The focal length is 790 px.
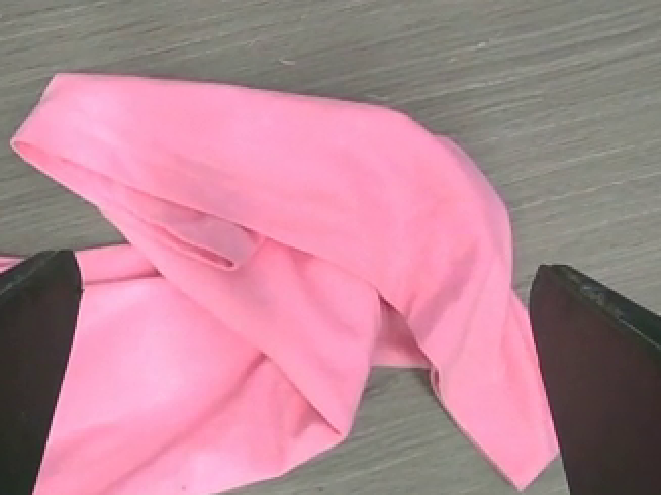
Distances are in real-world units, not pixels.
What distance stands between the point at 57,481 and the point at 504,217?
0.790ft

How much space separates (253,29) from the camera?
15.12 inches

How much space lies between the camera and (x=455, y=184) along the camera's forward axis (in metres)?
0.37

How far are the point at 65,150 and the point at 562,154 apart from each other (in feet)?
0.80

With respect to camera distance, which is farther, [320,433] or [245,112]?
[245,112]

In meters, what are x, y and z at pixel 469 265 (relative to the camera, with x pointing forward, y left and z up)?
(0.371, -0.065, -0.008)

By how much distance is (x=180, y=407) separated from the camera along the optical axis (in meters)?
0.38

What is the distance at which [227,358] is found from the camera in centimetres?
38.0

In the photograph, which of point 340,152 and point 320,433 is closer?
point 320,433

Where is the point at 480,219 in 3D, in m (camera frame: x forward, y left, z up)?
(0.370, -0.069, 0.014)

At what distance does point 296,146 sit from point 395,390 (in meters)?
0.13

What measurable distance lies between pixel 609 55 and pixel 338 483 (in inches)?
9.91

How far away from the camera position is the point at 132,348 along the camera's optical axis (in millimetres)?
375

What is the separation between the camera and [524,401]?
0.38 metres

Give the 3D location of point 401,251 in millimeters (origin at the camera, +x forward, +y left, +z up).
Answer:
(379, -34, -1)

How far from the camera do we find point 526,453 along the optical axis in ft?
1.26

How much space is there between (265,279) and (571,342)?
248 millimetres

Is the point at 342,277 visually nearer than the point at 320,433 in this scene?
No

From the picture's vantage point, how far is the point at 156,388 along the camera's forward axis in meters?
0.38

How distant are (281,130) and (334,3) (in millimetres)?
71

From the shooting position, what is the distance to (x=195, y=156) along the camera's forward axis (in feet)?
1.24
